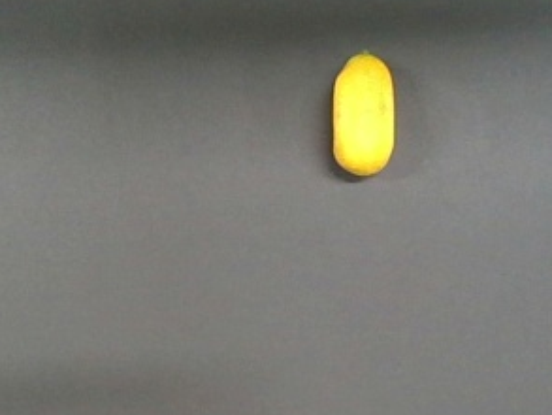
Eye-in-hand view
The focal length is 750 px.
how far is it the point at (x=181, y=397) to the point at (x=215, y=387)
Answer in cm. Around 2.8 centimetres
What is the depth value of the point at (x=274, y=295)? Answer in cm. Around 57.5 centimetres
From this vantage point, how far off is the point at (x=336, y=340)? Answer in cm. Around 57.7 centimetres
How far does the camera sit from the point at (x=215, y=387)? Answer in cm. Around 57.9 centimetres
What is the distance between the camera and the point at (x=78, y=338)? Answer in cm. Around 57.7 centimetres
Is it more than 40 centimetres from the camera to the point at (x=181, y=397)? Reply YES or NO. YES
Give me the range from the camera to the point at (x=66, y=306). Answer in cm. Around 57.6 centimetres
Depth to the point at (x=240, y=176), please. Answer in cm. Around 57.2 centimetres
